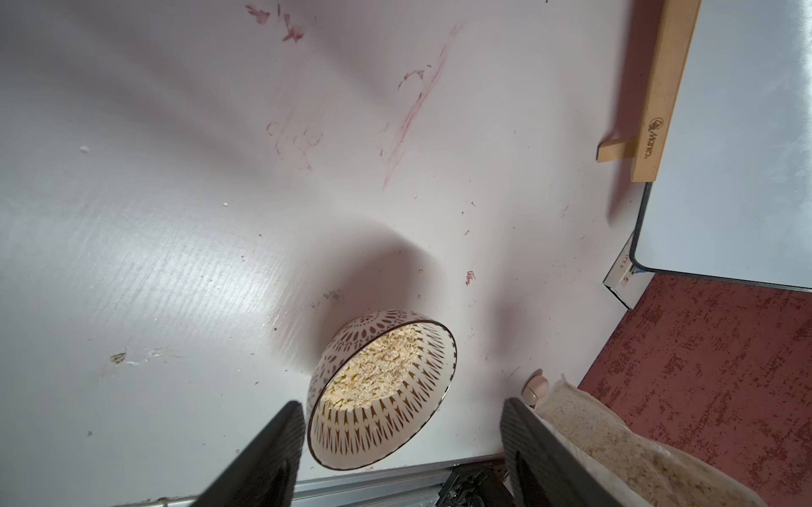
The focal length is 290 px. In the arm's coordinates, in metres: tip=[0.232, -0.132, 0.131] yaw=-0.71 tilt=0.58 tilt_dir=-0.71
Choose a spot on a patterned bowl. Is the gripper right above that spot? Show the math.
Patterned bowl: pixel (351, 437)
Where the gripper would land: (302, 260)
Gap right in the picture ≈ 0.005 m
Gap up in the picture ≈ -0.124 m
Picture right, in the arm's axes = (cos(yaw), sin(yaw)) = (cos(-0.71), sin(-0.71)) = (0.758, -0.652)
Picture up, in the arm's axes = (-sin(yaw), cos(yaw)) = (0.652, 0.758)
Move = gap right × picture right + gap up × picture up = 0.005 × (0.758, -0.652) + (-0.124) × (0.652, 0.758) = (-0.077, -0.097) m
Goal = tip + move = (0.232, -0.132) + (-0.077, -0.097) = (0.155, -0.229) m
Distance to move = √((-0.077)² + (-0.097)²) = 0.124 m
Lined up (within 0.02 m)? 0.124 ≥ 0.02, so no
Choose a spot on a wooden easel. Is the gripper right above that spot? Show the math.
Wooden easel: pixel (644, 146)
Where the gripper would land: (302, 260)
Gap right in the picture ≈ 0.327 m
Gap up in the picture ≈ 0.048 m
Picture right, in the arm's axes = (cos(yaw), sin(yaw)) = (cos(-0.71), sin(-0.71)) = (0.758, -0.652)
Picture up, in the arm's axes = (-sin(yaw), cos(yaw)) = (0.652, 0.758)
Move = gap right × picture right + gap up × picture up = 0.327 × (0.758, -0.652) + 0.048 × (0.652, 0.758) = (0.279, -0.177) m
Goal = tip + move = (0.232, -0.132) + (0.279, -0.177) = (0.511, -0.309) m
Distance to move = √(0.279² + (-0.177)²) = 0.330 m
Lined up (within 0.02 m)? 0.330 ≥ 0.02, so no
